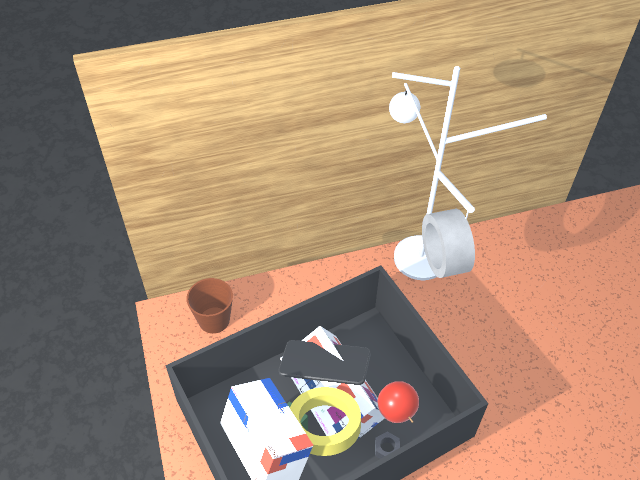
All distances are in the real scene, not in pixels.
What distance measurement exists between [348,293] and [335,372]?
162 mm

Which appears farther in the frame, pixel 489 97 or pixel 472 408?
pixel 489 97

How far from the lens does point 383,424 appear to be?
119.5 cm

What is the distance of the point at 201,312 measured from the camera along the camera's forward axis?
132.2 cm

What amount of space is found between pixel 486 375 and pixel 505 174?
848 mm

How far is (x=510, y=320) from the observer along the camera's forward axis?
132.8 centimetres

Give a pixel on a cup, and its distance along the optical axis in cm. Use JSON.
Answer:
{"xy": [209, 303], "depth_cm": 132.5}

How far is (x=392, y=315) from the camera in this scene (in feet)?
4.195

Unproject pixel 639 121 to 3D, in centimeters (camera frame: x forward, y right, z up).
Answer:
(293.1, 129.5, 48.0)

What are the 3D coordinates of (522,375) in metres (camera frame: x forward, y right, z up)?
(1.257, 0.352, -0.236)

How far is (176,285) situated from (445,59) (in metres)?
0.896

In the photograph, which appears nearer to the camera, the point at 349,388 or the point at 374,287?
the point at 349,388

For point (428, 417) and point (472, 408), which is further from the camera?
point (428, 417)

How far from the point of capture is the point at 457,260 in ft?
3.705

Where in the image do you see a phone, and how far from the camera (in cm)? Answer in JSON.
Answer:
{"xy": [325, 363], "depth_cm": 115.6}

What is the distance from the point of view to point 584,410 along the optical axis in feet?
3.992

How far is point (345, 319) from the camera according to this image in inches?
51.69

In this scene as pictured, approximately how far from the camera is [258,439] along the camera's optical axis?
1.007 m

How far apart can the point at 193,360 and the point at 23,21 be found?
274.3 cm
